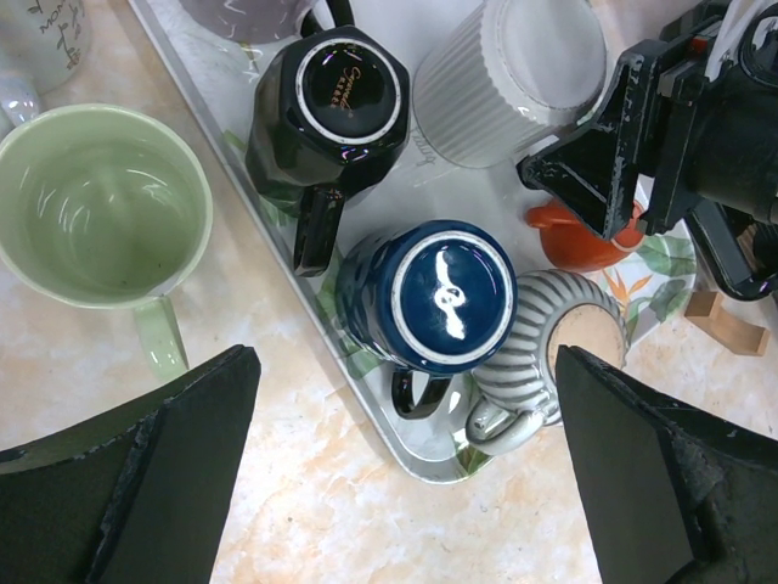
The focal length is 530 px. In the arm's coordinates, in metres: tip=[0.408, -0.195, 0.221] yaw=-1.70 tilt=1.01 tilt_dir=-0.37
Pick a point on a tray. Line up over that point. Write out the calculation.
Tray: pixel (429, 189)
Going straight down, the gripper lands at: (294, 349)
Gap right in the picture ≈ 0.089 m
Gap up in the picture ≈ 0.110 m
Picture right, in the arm's axes = (cos(yaw), sin(yaw)) = (cos(-1.70), sin(-1.70)) = (-0.129, -0.992)
Picture up, in the arm's axes = (-sin(yaw), cos(yaw)) = (0.992, -0.129)
Move = gap right · picture right + gap up · picture up = 0.089 · (-0.129, -0.992) + 0.110 · (0.992, -0.129) = (0.098, -0.102) m
New position = tip + move = (0.408, -0.195) + (0.098, -0.102) = (0.506, -0.297) m
Length of the move = √(0.098² + (-0.102)²) = 0.141 m
Lined up before moving (within 0.02 m)? 0.141 ≥ 0.02, so no
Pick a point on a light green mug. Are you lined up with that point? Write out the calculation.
Light green mug: pixel (97, 203)
Going straight down, the gripper lands at: (294, 349)
Gap right in the picture ≈ -0.114 m
Gap up in the picture ≈ 0.082 m
Picture right, in the arm's axes = (cos(yaw), sin(yaw)) = (cos(-1.70), sin(-1.70)) = (-0.129, -0.992)
Picture up, in the arm's axes = (-sin(yaw), cos(yaw)) = (0.992, -0.129)
Move = gap right · picture right + gap up · picture up = -0.114 · (-0.129, -0.992) + 0.082 · (0.992, -0.129) = (0.096, 0.103) m
New position = tip + move = (0.408, -0.195) + (0.096, 0.103) = (0.504, -0.092) m
Length of the move = √(0.096² + 0.103²) = 0.141 m
Lined up (within 0.02 m)? 0.141 ≥ 0.02, so no
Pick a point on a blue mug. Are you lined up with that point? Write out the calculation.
Blue mug: pixel (427, 288)
Going straight down, the gripper lands at: (294, 349)
Gap right in the picture ≈ 0.052 m
Gap up in the picture ≈ 0.032 m
Picture right, in the arm's axes = (cos(yaw), sin(yaw)) = (cos(-1.70), sin(-1.70)) = (-0.129, -0.992)
Picture up, in the arm's axes = (-sin(yaw), cos(yaw)) = (0.992, -0.129)
Move = gap right · picture right + gap up · picture up = 0.052 · (-0.129, -0.992) + 0.032 · (0.992, -0.129) = (0.025, -0.056) m
New position = tip + move = (0.408, -0.195) + (0.025, -0.056) = (0.433, -0.251) m
Length of the move = √(0.025² + (-0.056)²) = 0.061 m
Lined up (within 0.02 m)? 0.061 ≥ 0.02, so no
